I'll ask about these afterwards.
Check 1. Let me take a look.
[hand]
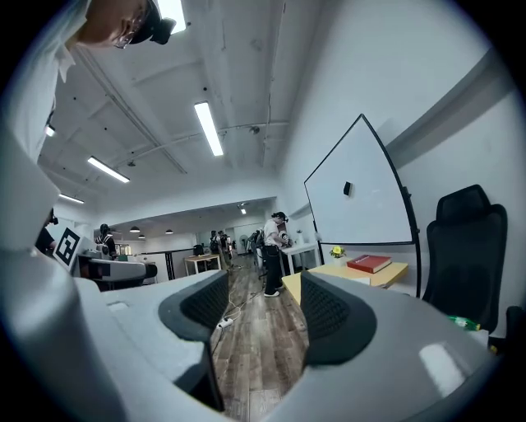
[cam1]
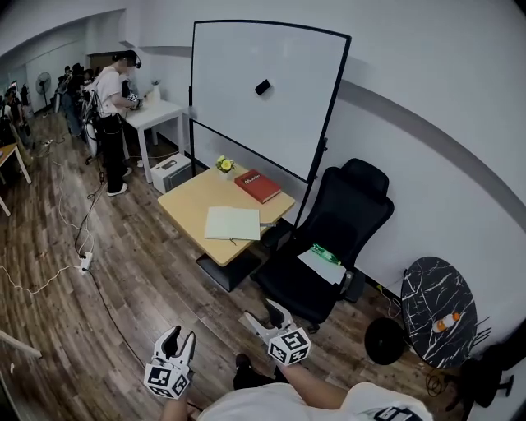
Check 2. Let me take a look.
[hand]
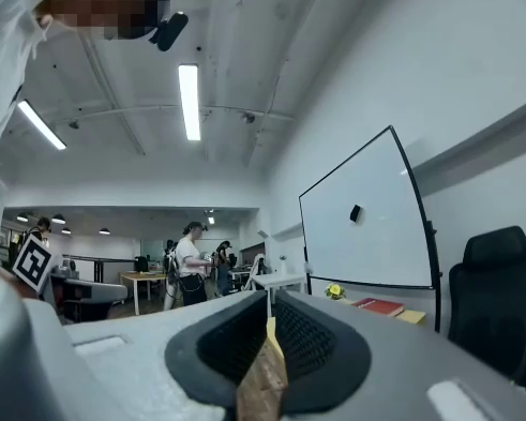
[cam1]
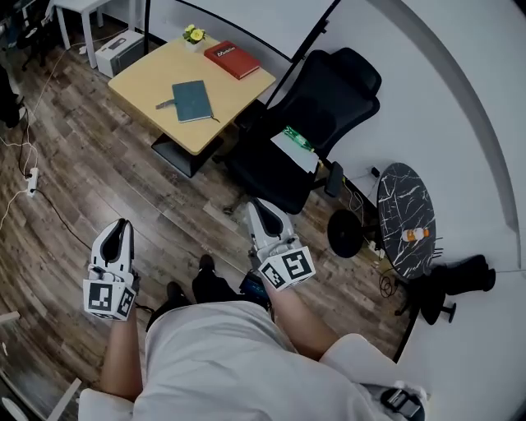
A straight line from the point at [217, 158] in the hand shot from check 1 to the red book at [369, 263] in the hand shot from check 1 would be 13.0 feet long.
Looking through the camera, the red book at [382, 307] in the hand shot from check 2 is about 2.0 feet away.
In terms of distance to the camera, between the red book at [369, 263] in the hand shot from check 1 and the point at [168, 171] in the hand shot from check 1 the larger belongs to the point at [168, 171] in the hand shot from check 1.
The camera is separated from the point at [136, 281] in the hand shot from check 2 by 8.3 feet.
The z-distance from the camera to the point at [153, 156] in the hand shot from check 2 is 11.2 feet.
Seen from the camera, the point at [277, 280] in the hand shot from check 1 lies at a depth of 7.2 feet.
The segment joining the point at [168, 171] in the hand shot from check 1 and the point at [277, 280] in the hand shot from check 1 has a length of 14.9 feet.
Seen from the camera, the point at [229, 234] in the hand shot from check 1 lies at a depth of 16.9 feet.
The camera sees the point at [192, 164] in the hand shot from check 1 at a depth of 11.4 feet.
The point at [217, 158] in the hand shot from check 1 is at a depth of 11.4 feet.
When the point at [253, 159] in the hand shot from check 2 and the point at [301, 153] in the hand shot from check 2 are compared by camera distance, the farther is the point at [253, 159] in the hand shot from check 2.
